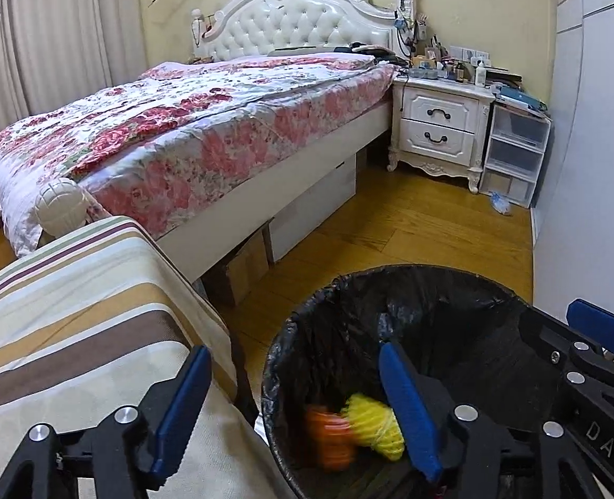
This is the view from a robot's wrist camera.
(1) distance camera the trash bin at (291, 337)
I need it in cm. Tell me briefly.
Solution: 24.8cm, roughly.
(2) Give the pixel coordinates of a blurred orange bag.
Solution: (330, 437)
